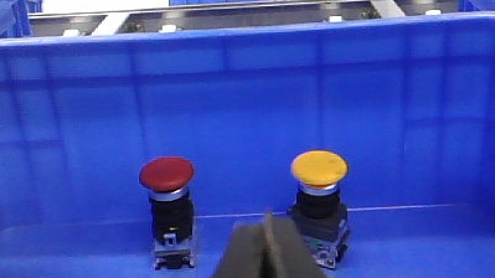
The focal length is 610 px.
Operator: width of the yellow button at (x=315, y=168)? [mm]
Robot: The yellow button at (x=315, y=168): about 39 mm.
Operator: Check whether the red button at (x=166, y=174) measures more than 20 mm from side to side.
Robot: yes
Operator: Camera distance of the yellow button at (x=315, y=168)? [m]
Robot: About 0.424 m.
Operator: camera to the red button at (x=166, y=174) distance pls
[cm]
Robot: The depth is 43.2 cm.
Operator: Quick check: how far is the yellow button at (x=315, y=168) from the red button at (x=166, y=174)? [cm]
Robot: Somewhere around 10.5 cm.
